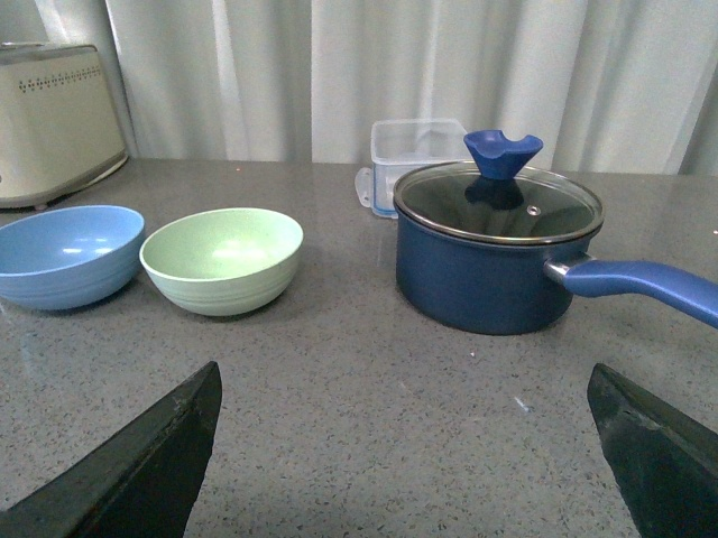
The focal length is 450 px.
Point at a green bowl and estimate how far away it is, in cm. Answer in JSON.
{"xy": [220, 262], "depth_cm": 43.4}
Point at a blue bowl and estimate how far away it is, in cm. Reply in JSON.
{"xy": [61, 254], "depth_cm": 44.1}
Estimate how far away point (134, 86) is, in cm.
71.1
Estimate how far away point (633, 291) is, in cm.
27.0
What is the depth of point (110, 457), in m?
0.07
